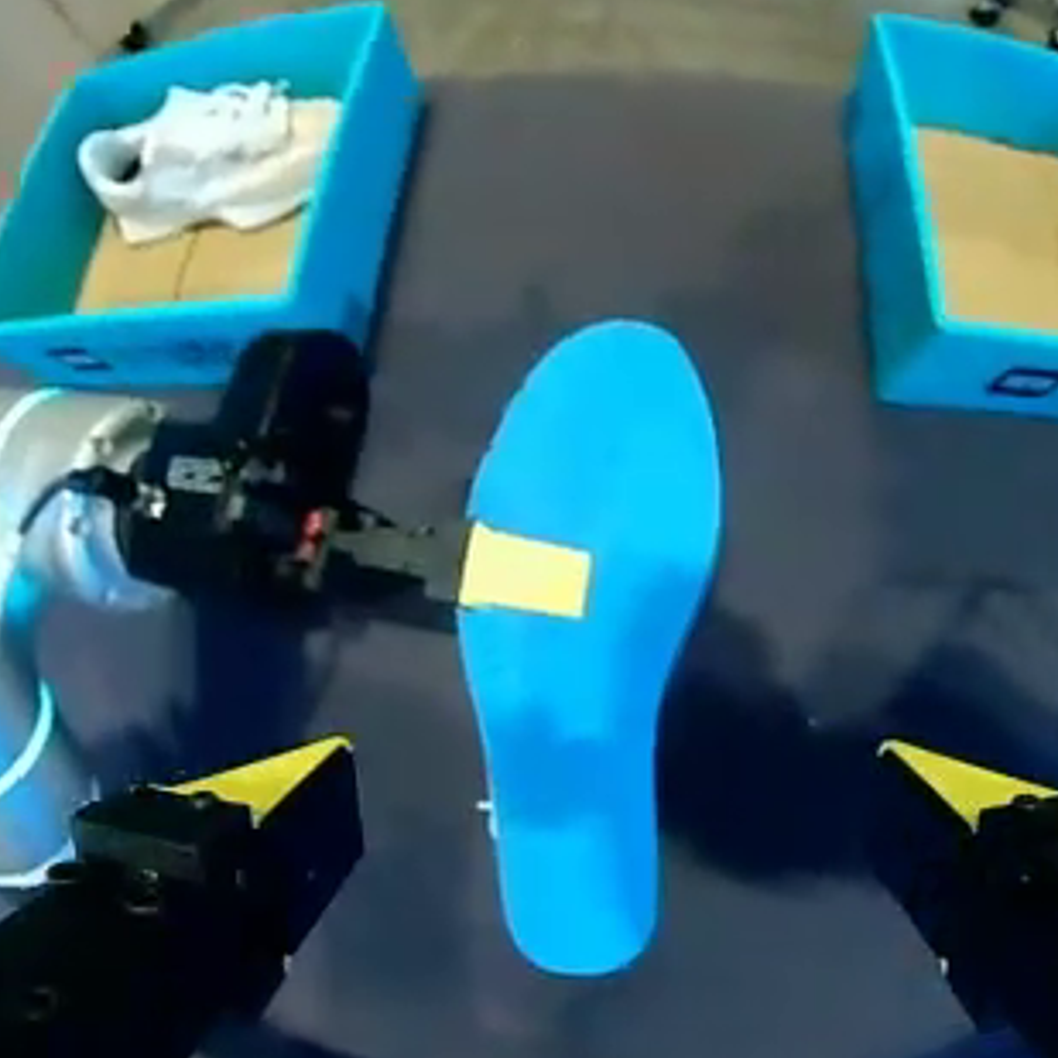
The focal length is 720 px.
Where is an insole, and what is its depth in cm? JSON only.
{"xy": [604, 463], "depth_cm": 25.4}
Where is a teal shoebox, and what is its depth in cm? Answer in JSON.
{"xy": [337, 53], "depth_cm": 52.4}
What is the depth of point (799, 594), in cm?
51.2
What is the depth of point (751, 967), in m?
0.452
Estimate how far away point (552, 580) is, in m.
0.233
